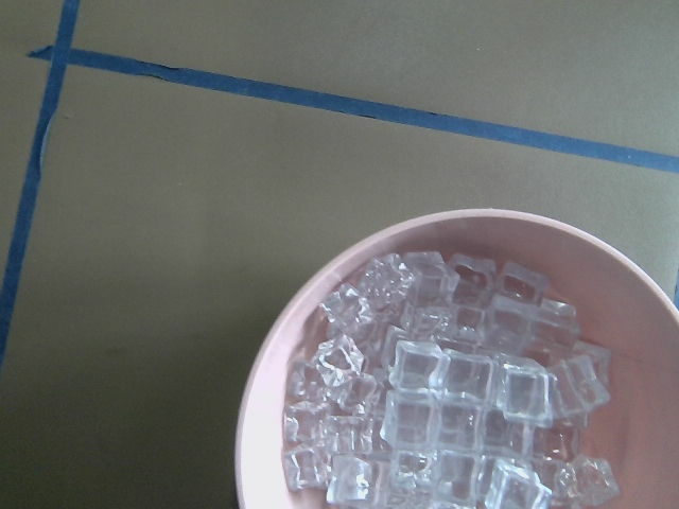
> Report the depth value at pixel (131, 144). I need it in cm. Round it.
29 cm
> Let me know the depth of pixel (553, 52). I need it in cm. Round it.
30 cm
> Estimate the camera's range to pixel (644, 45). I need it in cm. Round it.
31 cm
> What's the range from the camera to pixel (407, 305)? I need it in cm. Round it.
25 cm
